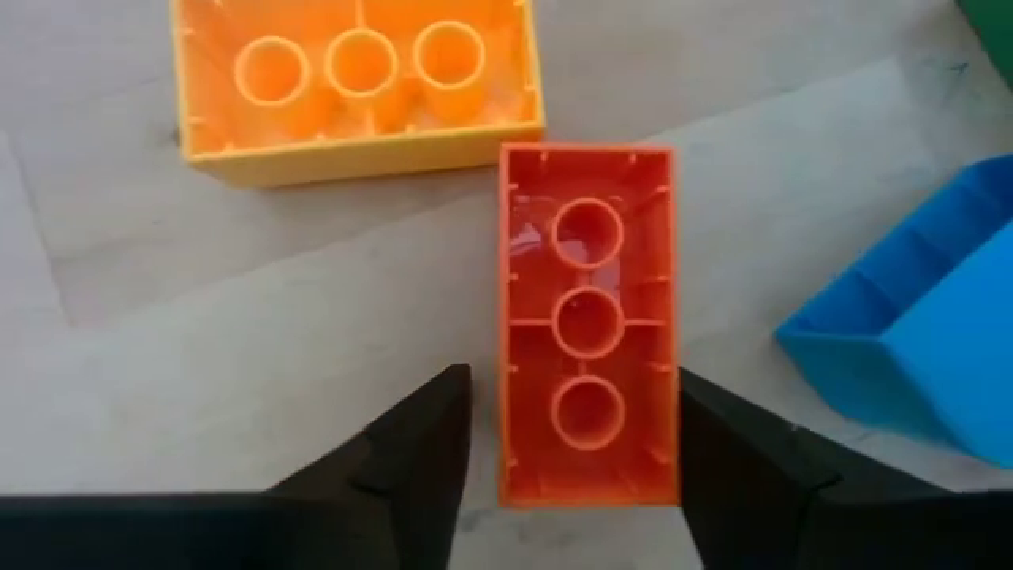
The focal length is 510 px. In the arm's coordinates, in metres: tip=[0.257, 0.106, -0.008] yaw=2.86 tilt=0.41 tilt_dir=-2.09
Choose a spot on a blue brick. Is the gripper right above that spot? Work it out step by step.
Blue brick: pixel (918, 341)
Where the gripper would land: (558, 379)
Offset right in the image ≈ 0.056 m
Offset up in the image ≈ 0.009 m
Image right, in the arm's axes = (cos(yaw), sin(yaw)) = (cos(2.86), sin(2.86)) = (-0.961, 0.278)
Image up, in the arm's axes = (-sin(yaw), cos(yaw)) = (-0.278, -0.961)
Move = offset right × image right + offset up × image up = 0.056 × (-0.961, 0.278) + 0.009 × (-0.278, -0.961) = (-0.056, 0.007) m
New position = tip + move = (0.257, 0.106) + (-0.056, 0.007) = (0.201, 0.113) m
Length of the move = √((-0.056)² + 0.007²) = 0.056 m
Lined up (within 0.02 m)? 0.056 ≥ 0.02, so no
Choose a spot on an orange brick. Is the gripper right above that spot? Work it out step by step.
Orange brick: pixel (588, 364)
Where the gripper would land: (558, 379)
Offset right in the image ≈ 0.002 m
Offset up in the image ≈ 0.005 m
Image right, in the arm's axes = (cos(yaw), sin(yaw)) = (cos(2.86), sin(2.86)) = (-0.961, 0.278)
Image up, in the arm's axes = (-sin(yaw), cos(yaw)) = (-0.278, -0.961)
Move = offset right × image right + offset up × image up = 0.002 × (-0.961, 0.278) + 0.005 × (-0.278, -0.961) = (-0.003, -0.004) m
New position = tip + move = (0.257, 0.106) + (-0.003, -0.004) = (0.254, 0.102) m
Length of the move = √((-0.003)² + (-0.004)²) = 0.005 m
Lined up (within 0.02 m)? 0.005 < 0.02, so yes
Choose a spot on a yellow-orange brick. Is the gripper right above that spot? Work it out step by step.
Yellow-orange brick: pixel (361, 79)
Where the gripper would land: (558, 379)
Offset right in the image ≈ -0.038 m
Offset up in the image ≈ 0.055 m
Image right, in the arm's axes = (cos(yaw), sin(yaw)) = (cos(2.86), sin(2.86)) = (-0.961, 0.278)
Image up, in the arm's axes = (-sin(yaw), cos(yaw)) = (-0.278, -0.961)
Move = offset right × image right + offset up × image up = -0.038 × (-0.961, 0.278) + 0.055 × (-0.278, -0.961) = (0.021, -0.063) m
New position = tip + move = (0.257, 0.106) + (0.021, -0.063) = (0.278, 0.043) m
Length of the move = √(0.021² + (-0.063)²) = 0.066 m
Lined up (within 0.02 m)? 0.066 ≥ 0.02, so no
